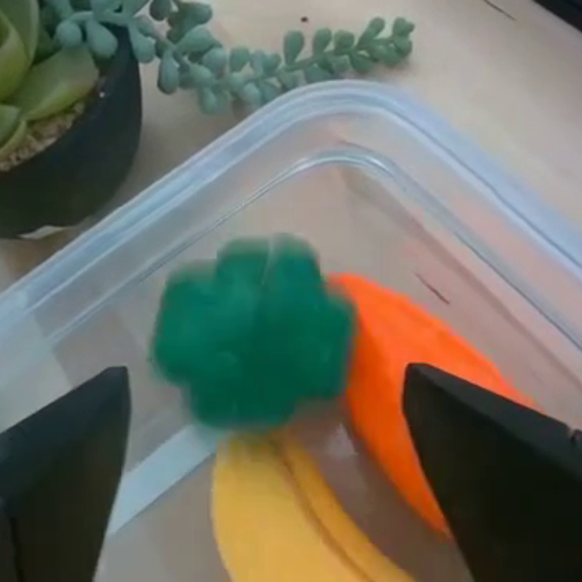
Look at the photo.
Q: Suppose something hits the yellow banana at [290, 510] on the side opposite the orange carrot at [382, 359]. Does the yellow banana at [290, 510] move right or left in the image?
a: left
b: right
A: b
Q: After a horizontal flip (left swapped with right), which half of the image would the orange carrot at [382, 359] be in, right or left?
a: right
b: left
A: b
